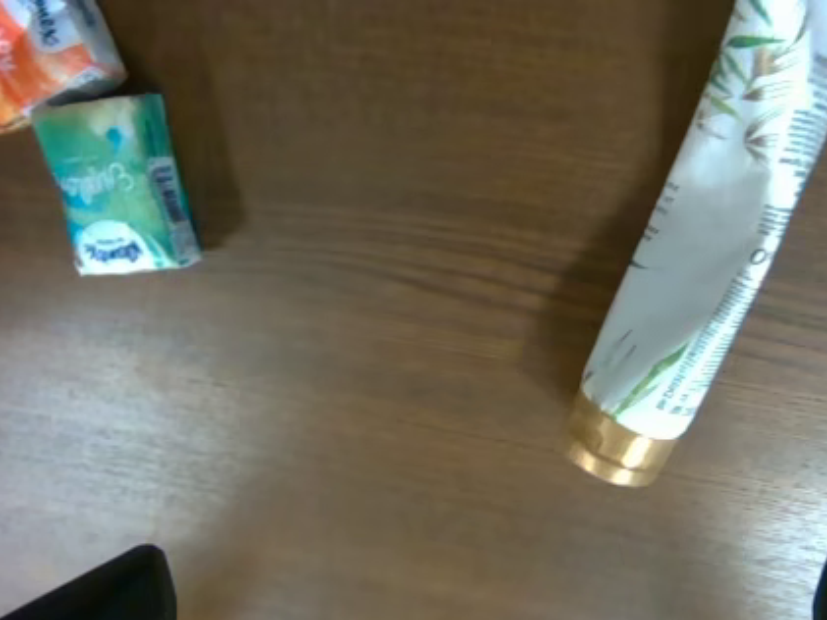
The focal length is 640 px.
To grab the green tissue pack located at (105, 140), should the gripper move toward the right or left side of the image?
left

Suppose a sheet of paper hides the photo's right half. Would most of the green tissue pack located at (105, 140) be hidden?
no

